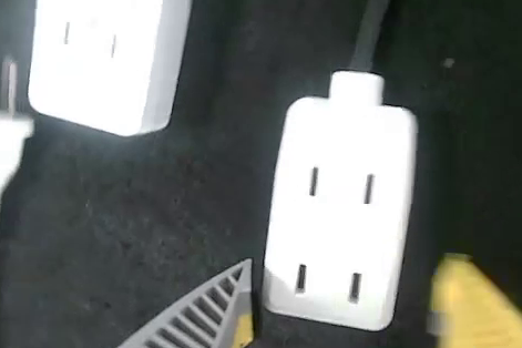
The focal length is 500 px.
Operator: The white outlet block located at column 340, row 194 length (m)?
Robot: It measures roughly 0.058 meters.
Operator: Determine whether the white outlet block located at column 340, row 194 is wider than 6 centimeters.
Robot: No.
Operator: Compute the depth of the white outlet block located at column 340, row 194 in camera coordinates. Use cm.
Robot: Close to 11.3 centimeters.
